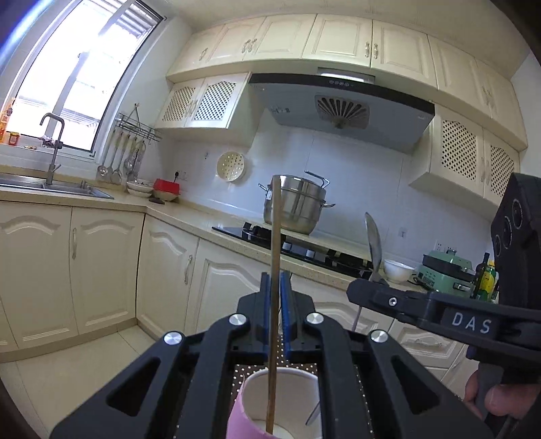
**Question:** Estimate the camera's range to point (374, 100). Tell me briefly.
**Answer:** 25.7 inches or so.

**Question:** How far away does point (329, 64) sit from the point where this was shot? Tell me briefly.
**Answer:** 29.6 inches, roughly.

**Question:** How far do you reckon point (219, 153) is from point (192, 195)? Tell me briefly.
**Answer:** About 13.3 inches.

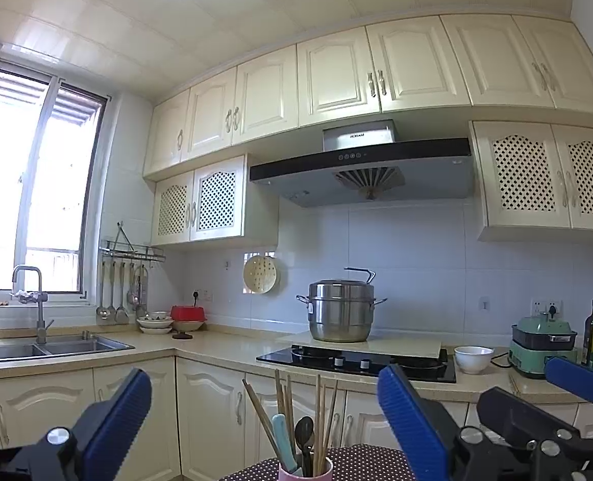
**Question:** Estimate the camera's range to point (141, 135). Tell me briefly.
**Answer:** 65.4 inches or so.

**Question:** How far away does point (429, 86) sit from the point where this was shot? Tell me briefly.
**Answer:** 38.9 inches, roughly.

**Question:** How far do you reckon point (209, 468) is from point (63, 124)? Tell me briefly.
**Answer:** About 72.4 inches.

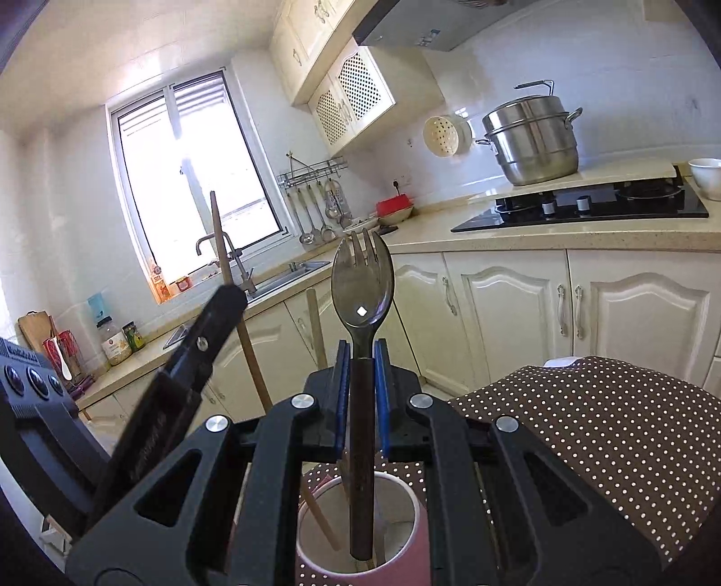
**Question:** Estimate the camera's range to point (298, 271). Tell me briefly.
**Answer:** 47.3 inches or so.

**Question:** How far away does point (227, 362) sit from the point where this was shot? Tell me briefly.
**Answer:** 33.0 inches, roughly.

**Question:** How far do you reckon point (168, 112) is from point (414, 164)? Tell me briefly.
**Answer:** About 57.2 inches.

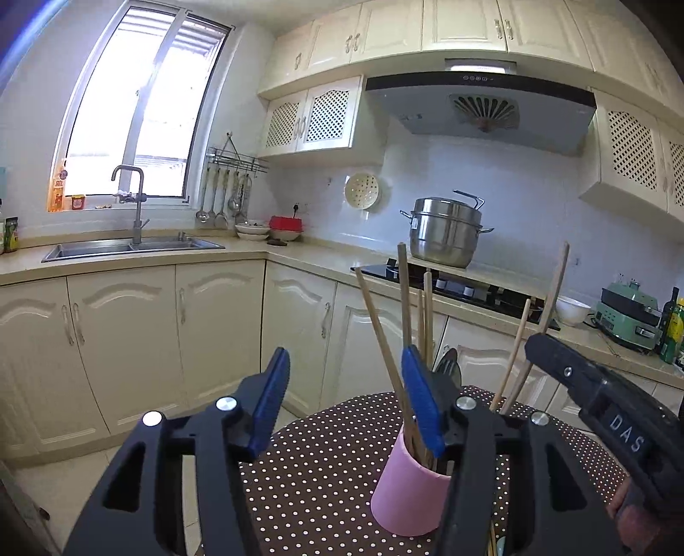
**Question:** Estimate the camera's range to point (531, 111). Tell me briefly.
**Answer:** 22.2 inches or so.

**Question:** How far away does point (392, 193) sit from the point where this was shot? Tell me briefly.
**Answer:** 47.3 inches, roughly.

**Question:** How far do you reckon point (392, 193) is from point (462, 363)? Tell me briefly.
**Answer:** About 34.2 inches.

